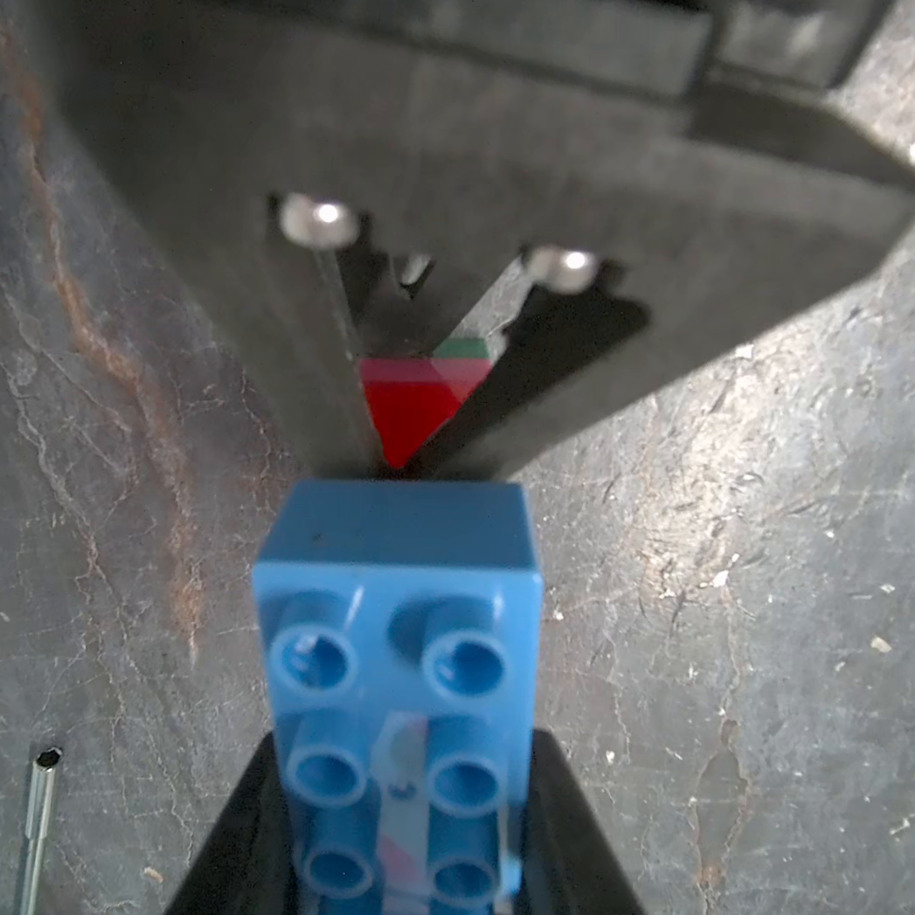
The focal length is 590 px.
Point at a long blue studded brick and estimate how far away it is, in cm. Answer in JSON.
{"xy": [396, 571], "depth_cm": 6.4}
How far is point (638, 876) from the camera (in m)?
0.217
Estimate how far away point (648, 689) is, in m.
0.189
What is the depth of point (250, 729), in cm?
20.6
